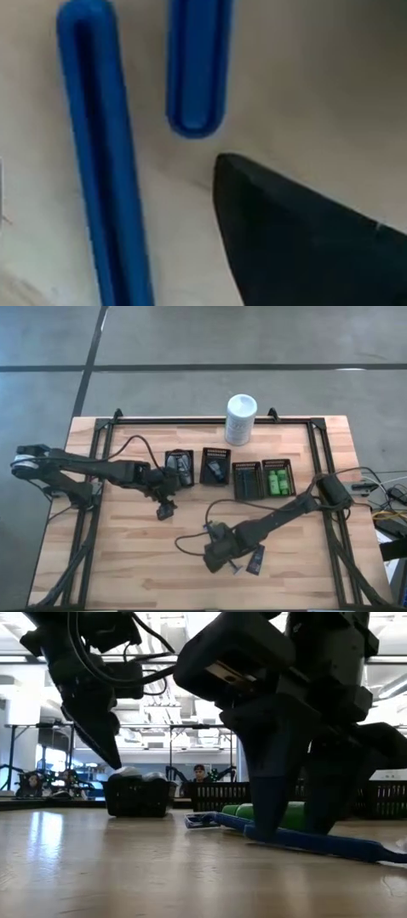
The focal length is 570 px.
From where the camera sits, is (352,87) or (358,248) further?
(352,87)

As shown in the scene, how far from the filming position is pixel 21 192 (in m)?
0.113

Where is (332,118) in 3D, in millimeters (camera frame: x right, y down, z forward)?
(21, -6, 106)

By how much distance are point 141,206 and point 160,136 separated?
15 mm

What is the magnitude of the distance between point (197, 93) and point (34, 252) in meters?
0.050

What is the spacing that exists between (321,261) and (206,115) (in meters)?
0.035

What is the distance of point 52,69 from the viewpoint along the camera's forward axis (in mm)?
102

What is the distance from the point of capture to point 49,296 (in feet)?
0.405

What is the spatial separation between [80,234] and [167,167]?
24 millimetres

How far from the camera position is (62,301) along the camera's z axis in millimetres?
124

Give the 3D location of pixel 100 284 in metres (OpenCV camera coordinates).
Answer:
(-0.022, 0.027, 0.120)

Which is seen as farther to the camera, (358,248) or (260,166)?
(260,166)

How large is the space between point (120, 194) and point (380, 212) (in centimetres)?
4.7

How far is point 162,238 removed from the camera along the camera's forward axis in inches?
4.62

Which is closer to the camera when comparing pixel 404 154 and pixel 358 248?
pixel 358 248

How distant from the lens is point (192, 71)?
0.099m

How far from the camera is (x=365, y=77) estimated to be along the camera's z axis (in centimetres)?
10.3

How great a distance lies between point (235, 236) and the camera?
0.103 meters

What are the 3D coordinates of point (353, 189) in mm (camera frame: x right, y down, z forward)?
(26, 6, 112)

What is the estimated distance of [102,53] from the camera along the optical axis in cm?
10.0
